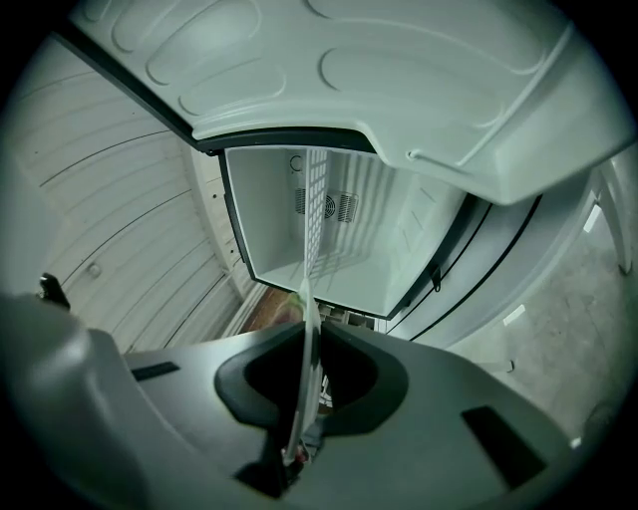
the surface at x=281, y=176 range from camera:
42cm
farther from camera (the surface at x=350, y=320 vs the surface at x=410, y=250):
the surface at x=350, y=320
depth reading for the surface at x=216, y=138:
16cm
